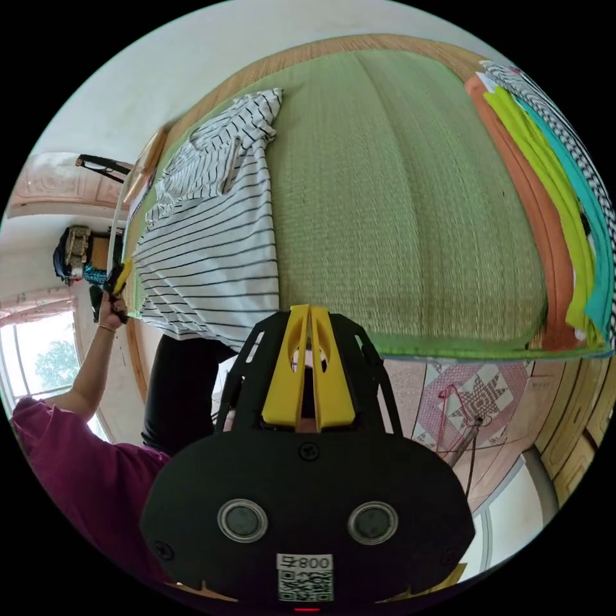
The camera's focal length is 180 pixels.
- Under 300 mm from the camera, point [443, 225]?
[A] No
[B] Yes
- B
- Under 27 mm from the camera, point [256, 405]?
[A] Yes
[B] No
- B
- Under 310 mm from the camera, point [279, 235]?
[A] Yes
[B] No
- A
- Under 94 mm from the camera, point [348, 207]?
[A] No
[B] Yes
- A
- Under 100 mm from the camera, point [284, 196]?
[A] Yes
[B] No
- B
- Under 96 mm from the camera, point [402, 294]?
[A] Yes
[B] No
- B
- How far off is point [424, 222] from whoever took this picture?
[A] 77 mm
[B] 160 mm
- B
